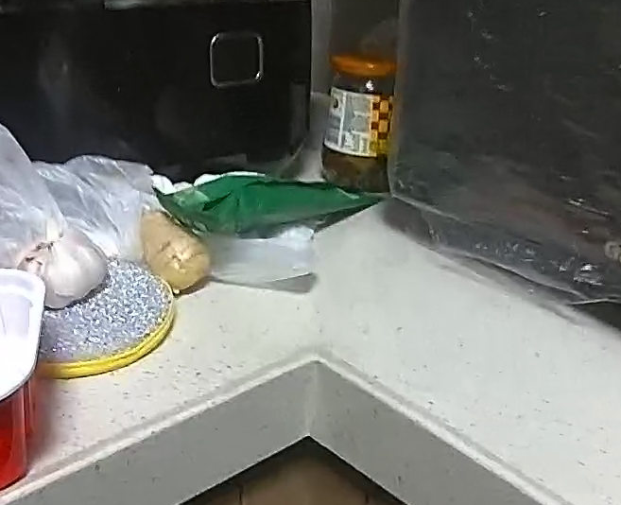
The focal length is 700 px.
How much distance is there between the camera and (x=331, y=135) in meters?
0.619

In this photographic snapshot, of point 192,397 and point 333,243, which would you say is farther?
point 333,243

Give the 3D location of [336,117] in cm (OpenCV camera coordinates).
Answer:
(2.4, -11.8, 61.0)

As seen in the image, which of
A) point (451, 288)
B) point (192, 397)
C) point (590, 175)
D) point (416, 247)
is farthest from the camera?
point (416, 247)

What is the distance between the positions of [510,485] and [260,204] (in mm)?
238

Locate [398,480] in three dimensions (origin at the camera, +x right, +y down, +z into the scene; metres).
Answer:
(0.046, 0.114, 0.342)

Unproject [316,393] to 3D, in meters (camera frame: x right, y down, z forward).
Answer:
(0.003, 0.075, 0.373)

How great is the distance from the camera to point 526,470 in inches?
11.85

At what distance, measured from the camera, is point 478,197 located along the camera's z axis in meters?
0.458

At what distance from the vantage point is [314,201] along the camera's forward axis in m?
0.512

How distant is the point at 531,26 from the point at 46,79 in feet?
1.109

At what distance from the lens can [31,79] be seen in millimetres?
501

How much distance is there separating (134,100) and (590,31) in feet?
1.009

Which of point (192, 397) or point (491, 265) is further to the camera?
point (491, 265)

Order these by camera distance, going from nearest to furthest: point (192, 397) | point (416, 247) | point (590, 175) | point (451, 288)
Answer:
point (192, 397), point (590, 175), point (451, 288), point (416, 247)

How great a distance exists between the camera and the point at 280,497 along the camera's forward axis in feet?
1.319

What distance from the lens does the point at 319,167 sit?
26.66 inches

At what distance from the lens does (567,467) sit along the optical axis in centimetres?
30.4

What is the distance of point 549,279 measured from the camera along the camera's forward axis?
434 mm

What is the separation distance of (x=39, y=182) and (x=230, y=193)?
121 millimetres

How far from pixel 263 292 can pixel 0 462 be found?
0.216m

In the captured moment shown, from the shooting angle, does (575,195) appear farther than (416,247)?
No

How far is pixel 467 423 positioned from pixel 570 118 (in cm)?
19.6
